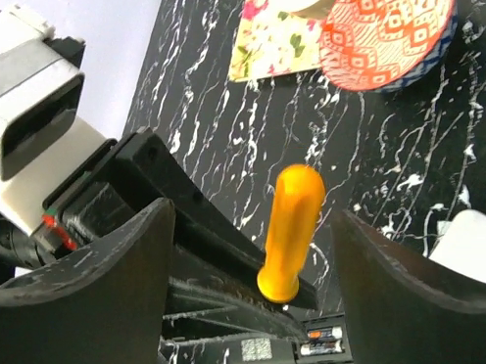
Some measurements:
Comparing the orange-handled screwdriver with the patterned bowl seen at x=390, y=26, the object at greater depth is the patterned bowl.
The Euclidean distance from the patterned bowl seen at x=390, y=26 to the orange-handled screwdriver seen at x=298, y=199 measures 27.8 centimeters.
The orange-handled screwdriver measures 1.6 centimeters across.
